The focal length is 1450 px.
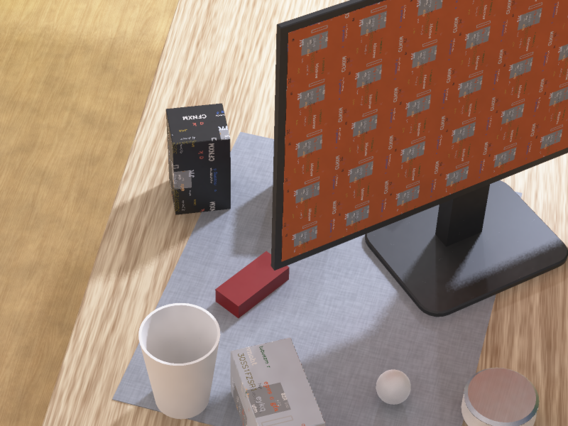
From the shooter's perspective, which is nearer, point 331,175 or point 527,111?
point 331,175

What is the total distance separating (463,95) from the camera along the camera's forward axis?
1630 mm

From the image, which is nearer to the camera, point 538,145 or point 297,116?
point 297,116

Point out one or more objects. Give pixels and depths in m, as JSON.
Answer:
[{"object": "box", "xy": [199, 158], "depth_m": 1.809}, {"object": "can", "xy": [499, 399], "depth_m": 1.630}]

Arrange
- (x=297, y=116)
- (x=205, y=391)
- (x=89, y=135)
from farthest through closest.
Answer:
(x=89, y=135), (x=205, y=391), (x=297, y=116)

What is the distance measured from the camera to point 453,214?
179.2 centimetres

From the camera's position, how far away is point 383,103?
1.567 m

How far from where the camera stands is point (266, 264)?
178.5 cm

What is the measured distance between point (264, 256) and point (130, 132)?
3.813ft

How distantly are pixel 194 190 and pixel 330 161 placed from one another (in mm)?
310

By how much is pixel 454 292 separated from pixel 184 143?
0.380 meters

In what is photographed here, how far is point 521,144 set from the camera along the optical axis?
1751 millimetres

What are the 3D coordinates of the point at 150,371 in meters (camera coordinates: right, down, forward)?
(-0.147, 0.175, 1.594)

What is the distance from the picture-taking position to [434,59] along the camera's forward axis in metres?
1.564

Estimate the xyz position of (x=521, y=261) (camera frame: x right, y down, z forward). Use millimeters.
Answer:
(298, 61, 1815)

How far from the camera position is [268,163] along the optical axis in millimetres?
1945

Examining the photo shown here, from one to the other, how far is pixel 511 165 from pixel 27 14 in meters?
1.669

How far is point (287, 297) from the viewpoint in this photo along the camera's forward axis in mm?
1778
